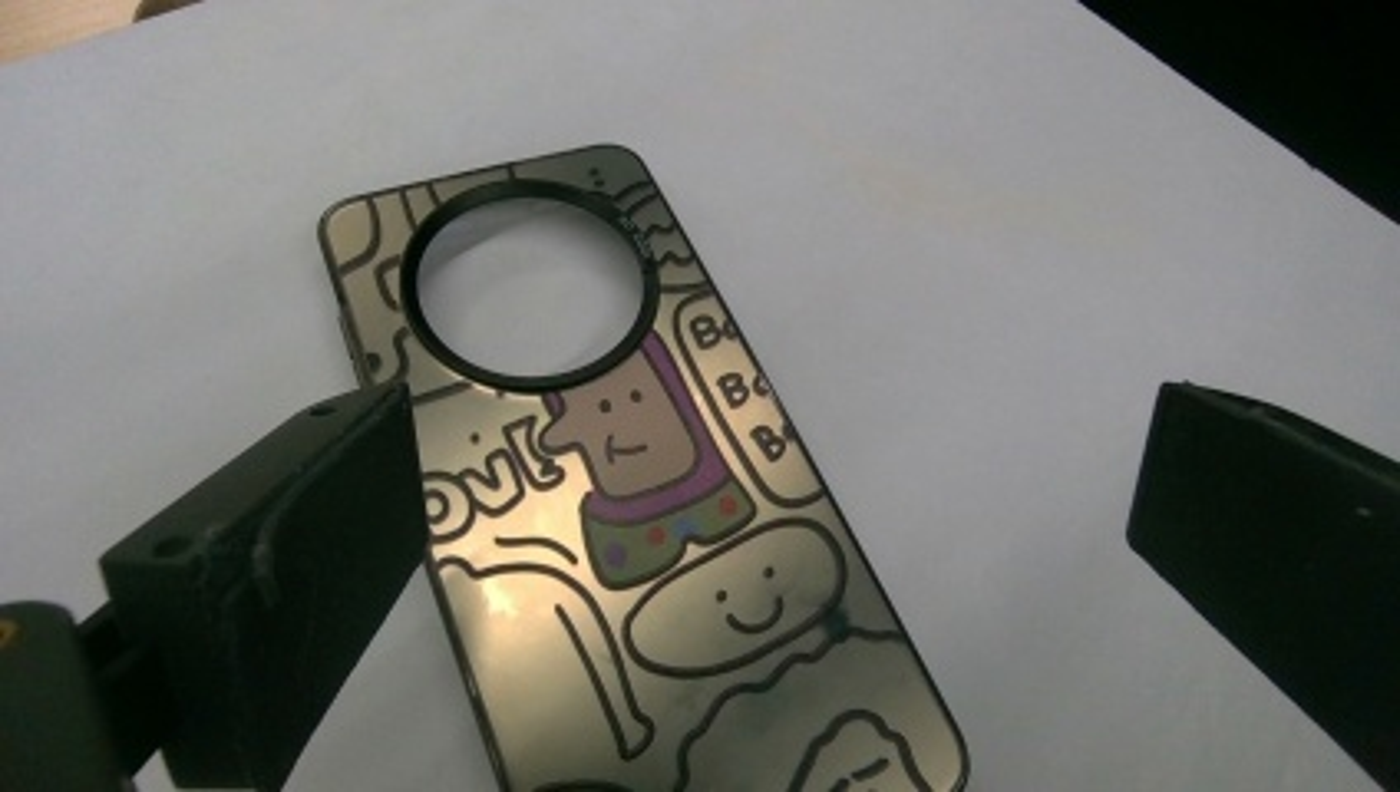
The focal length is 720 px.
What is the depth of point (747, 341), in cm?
17.8
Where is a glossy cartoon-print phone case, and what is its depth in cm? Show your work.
Pixel: (688, 655)
Endpoints: (431, 571), (802, 442)
Apparent size = sqrt((802 - 431)^2 + (571 - 442)^2) = 393 px
Real size ≈ 7.8 cm
Distance = focal length * real size / apparent size = 720 * 7.8 / 393 = 14.3 cm
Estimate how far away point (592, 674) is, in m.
0.127
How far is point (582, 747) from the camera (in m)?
0.122
